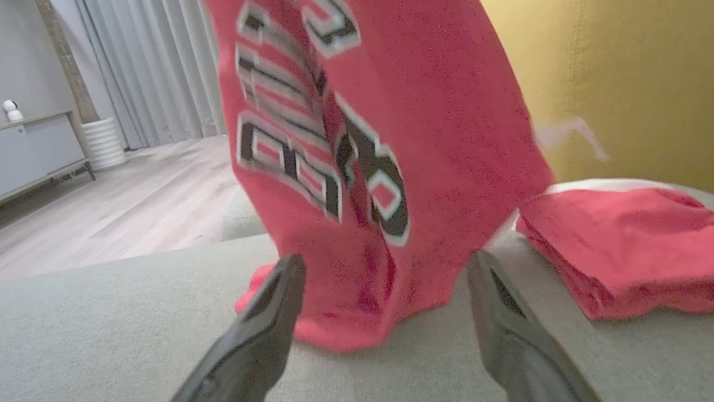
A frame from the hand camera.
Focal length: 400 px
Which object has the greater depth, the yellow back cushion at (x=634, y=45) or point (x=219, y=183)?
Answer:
point (x=219, y=183)
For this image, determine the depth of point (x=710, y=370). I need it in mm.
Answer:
206 millimeters
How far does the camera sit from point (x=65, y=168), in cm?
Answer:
277.0 centimeters
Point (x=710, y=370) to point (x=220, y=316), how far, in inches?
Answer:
13.3 inches
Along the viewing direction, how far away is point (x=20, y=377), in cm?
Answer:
30.8 centimeters
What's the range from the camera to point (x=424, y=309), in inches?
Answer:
11.2 inches
